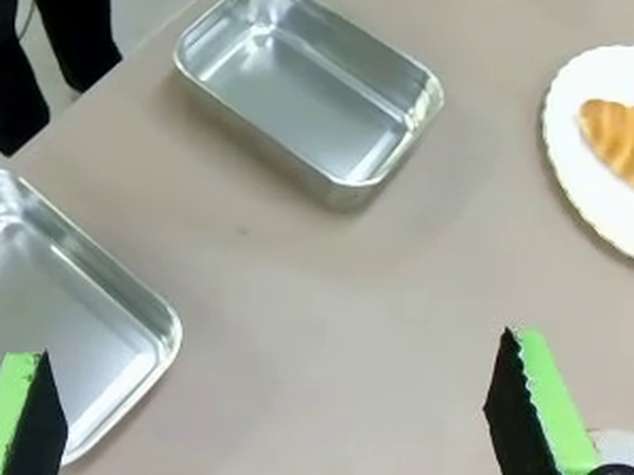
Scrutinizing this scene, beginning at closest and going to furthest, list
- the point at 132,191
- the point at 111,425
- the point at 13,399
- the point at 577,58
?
the point at 13,399 < the point at 111,425 < the point at 132,191 < the point at 577,58

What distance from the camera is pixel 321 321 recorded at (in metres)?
0.53

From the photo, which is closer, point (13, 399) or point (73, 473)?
point (13, 399)

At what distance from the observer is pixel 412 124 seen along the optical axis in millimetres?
594

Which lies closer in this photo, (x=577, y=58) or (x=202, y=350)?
(x=202, y=350)

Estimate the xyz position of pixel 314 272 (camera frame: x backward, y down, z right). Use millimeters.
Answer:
(-546, 25, -1)

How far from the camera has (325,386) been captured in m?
0.51

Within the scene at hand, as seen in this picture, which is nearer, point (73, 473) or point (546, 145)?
point (73, 473)

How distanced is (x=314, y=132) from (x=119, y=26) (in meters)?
1.28

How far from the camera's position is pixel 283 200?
22.25 inches

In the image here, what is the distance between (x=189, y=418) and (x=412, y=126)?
275mm

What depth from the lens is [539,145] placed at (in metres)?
0.62

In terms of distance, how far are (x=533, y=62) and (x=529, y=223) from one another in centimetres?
16.4

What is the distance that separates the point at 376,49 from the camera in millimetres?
581

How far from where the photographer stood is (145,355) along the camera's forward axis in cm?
49.4

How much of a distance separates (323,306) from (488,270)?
130mm

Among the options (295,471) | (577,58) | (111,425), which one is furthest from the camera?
(577,58)

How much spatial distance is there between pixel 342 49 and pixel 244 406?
285 mm

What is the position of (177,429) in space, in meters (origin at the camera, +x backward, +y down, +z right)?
(-0.483, 0.126, -0.088)

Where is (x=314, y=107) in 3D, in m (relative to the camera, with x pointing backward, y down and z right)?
(-0.603, -0.103, -0.001)

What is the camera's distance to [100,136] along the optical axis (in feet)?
1.84

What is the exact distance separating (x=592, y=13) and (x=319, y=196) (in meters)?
0.36

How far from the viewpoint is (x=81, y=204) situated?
53.6 centimetres
